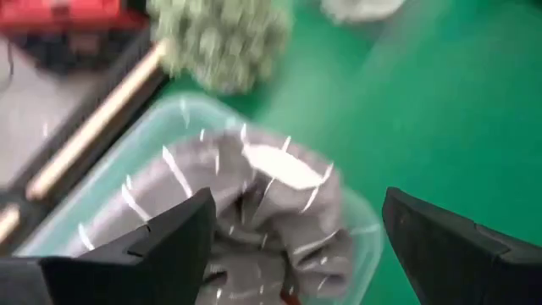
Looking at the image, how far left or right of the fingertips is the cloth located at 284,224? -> left: 0.3cm
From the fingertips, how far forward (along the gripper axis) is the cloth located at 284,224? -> ~5.6cm
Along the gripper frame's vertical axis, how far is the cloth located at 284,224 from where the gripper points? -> down: 4.8cm
